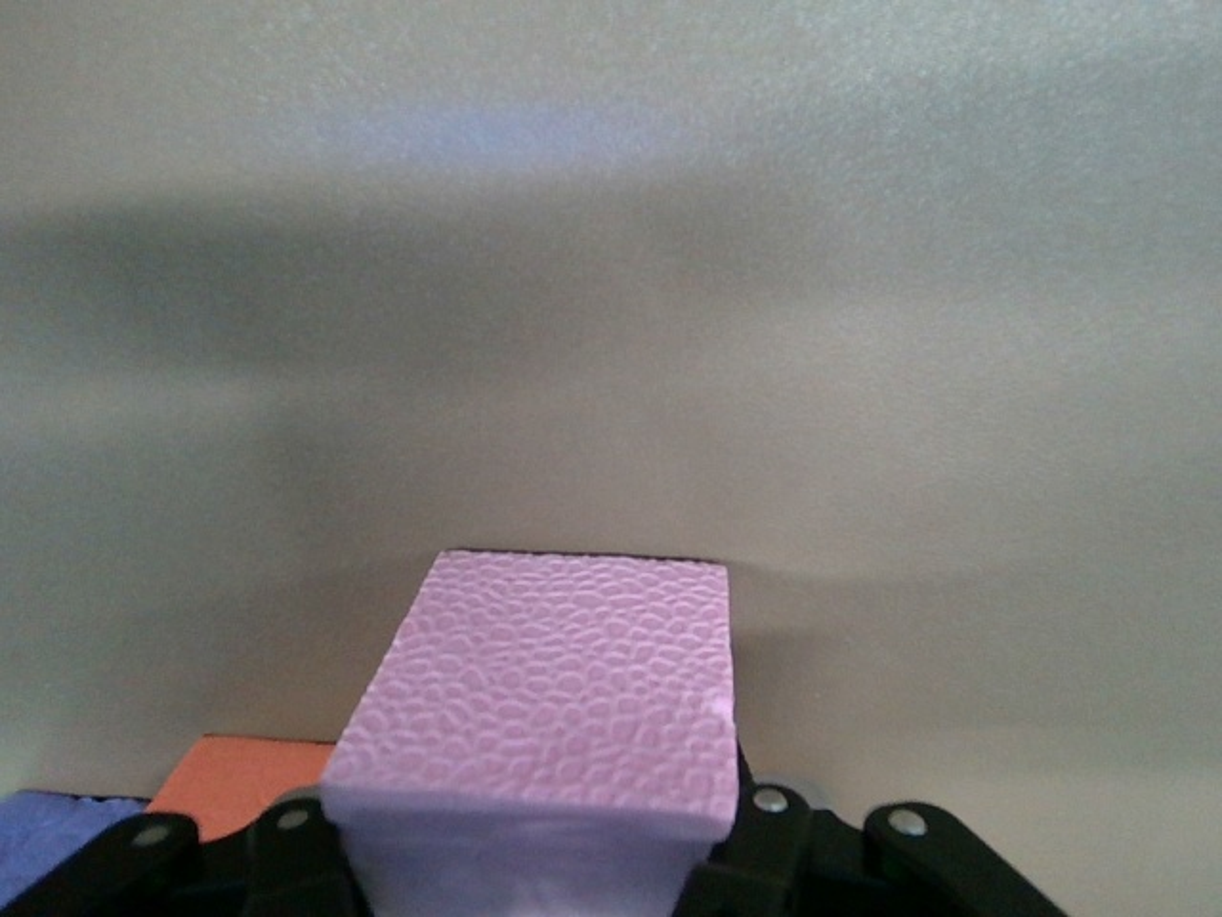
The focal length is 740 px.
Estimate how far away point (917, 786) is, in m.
0.173
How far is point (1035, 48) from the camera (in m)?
0.112
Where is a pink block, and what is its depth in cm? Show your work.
Location: (541, 730)
Opposite edges: (342, 733), (734, 733)
Apparent size = 734 − 342 = 392 px
Actual size ≈ 5.9 cm
Distance from the camera = focal length × actual size ÷ apparent size = 740 × 5.9 ÷ 392 = 11.1 cm
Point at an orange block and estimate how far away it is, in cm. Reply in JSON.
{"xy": [231, 774], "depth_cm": 17.4}
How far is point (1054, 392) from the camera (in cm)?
13.3
